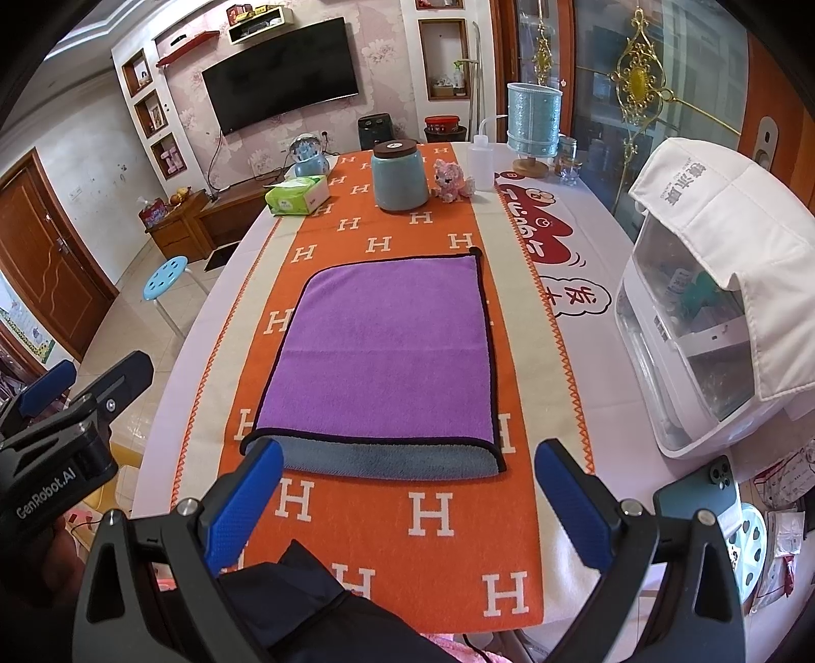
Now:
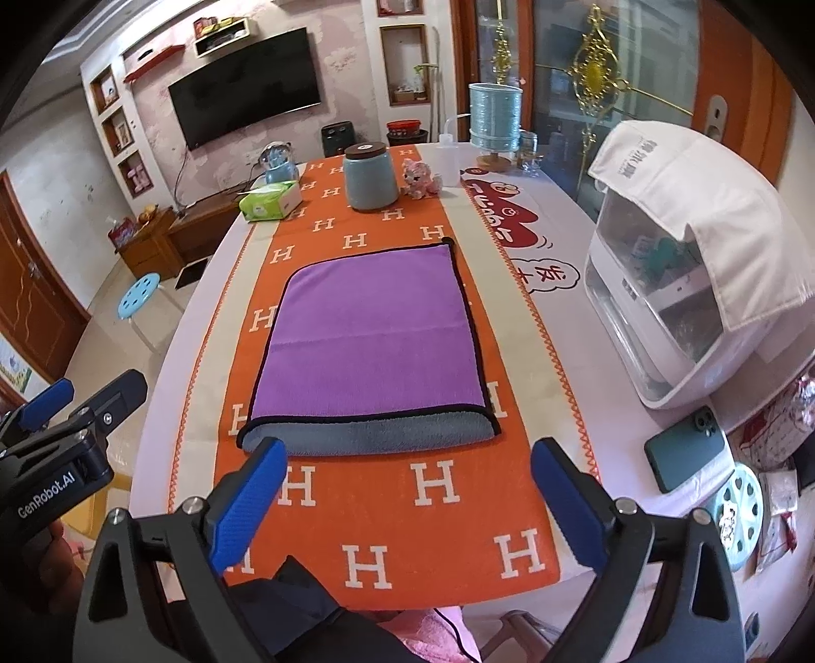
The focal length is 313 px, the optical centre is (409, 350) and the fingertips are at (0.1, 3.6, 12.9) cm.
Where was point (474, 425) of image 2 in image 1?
[478, 461]
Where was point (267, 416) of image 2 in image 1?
[271, 427]
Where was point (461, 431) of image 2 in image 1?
[464, 465]
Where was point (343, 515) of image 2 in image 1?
[336, 534]
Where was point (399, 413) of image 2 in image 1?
[403, 440]
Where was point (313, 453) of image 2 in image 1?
[313, 469]
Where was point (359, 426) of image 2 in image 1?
[361, 448]
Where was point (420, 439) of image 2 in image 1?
[421, 469]
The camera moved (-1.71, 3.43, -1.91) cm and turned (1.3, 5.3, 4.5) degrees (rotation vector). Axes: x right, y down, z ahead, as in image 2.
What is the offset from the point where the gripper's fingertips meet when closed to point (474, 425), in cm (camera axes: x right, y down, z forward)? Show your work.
Same point in image 1: (478, 461)
Lens distortion: too large to triangulate
Depth by eye ≈ 31.4 cm
Right of the camera ≈ 6.8 cm
Down from the camera ≈ 7.8 cm
Offset = (right, down, depth) - fingertips = (6.8, 7.8, 31.4) - (0.1, 3.6, 12.9) = (6.7, 4.2, 18.5) cm
Between the fingers? no
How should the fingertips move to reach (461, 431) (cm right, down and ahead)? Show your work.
Same point in image 1: (464, 465)
Lens distortion: too large to triangulate
Depth by eye ≈ 31.4 cm
Right of the camera ≈ 5.5 cm
Down from the camera ≈ 8.4 cm
Offset = (right, down, depth) - fingertips = (5.5, 8.4, 31.4) - (0.1, 3.6, 12.9) = (5.4, 4.8, 18.5) cm
Between the fingers? no
